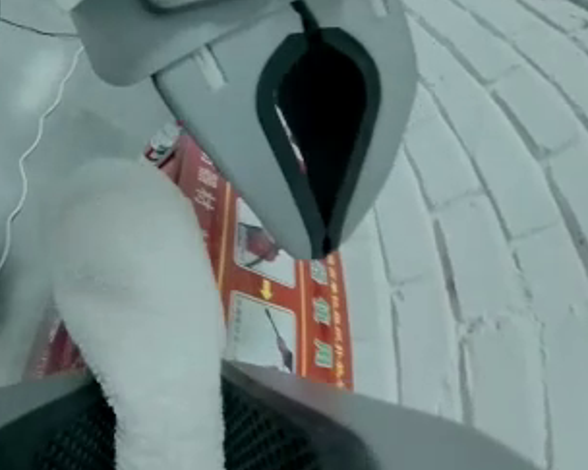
Prompt: Depth to pixel column 262, row 122, please. No need to be exact. Tell me briefly.
Response: 9 cm or so.

Prompt: Is pixel column 424, row 275 in front of the box at pixel column 271, row 285, as seen from the camera?
Response: no

Prompt: I need to know which is nearer the camera, pixel column 267, row 4 or pixel column 341, row 283. Answer in a sentence.
Response: Pixel column 267, row 4 is closer to the camera.

